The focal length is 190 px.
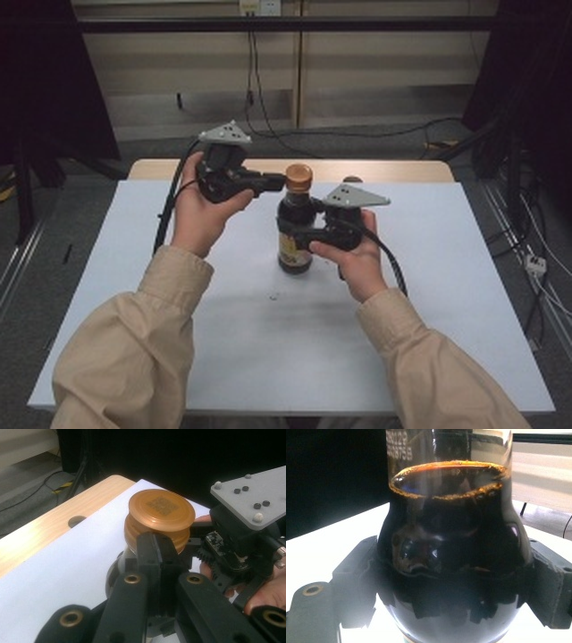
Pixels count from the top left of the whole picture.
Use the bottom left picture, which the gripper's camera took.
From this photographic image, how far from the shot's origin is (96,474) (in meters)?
1.45

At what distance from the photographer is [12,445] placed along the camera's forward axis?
128.1 centimetres

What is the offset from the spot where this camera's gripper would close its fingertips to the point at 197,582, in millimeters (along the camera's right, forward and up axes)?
(15, -44, -9)

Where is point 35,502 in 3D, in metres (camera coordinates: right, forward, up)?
(-0.833, 1.451, 0.259)

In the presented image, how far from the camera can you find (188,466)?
0.90 m

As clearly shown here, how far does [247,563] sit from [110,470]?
4.274 ft

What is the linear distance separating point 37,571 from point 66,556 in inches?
2.16

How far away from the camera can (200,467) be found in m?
0.86

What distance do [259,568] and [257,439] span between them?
28.23 inches

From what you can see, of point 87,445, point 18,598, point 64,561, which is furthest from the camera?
point 87,445

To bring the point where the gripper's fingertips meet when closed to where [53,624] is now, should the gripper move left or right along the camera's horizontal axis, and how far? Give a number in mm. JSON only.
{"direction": "left", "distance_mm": 29}

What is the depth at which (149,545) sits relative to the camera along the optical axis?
0.09m

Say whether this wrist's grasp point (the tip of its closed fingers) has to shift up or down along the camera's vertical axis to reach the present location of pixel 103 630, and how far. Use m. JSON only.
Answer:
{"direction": "down", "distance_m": 0.017}

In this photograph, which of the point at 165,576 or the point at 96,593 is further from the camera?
the point at 96,593

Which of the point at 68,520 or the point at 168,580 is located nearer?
the point at 168,580

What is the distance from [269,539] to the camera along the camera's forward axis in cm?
12.5

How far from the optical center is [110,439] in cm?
116.3

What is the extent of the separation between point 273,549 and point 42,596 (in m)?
0.32

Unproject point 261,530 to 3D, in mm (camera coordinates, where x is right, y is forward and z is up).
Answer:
(77, 129, 4)

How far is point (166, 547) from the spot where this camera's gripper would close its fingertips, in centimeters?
2.4

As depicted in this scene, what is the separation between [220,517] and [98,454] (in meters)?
1.36

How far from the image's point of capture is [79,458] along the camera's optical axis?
4.895 ft

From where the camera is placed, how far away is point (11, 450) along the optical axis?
4.216ft

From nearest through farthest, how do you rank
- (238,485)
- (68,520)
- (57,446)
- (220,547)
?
(238,485) → (220,547) → (68,520) → (57,446)

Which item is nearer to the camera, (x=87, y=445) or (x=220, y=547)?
(x=220, y=547)

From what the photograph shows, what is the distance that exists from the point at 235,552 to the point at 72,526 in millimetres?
379

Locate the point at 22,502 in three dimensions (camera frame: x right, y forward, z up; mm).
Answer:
(-919, 1428, 256)
